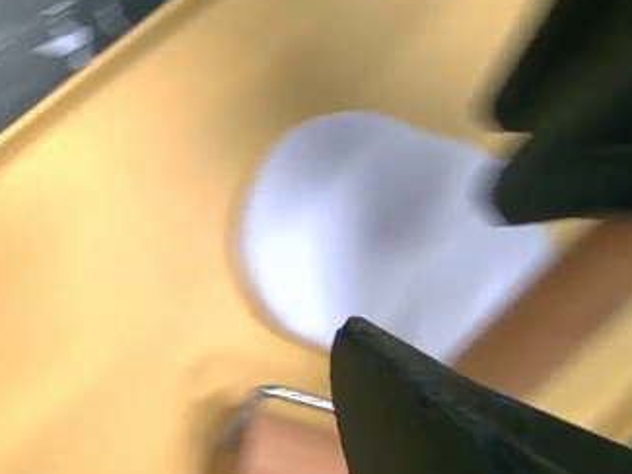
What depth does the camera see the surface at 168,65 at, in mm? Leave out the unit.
262
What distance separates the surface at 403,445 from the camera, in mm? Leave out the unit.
118
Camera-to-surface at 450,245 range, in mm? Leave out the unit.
306
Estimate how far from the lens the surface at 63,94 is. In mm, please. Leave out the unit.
246
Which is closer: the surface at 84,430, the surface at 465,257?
surface at 84,430
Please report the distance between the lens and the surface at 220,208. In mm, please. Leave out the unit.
271
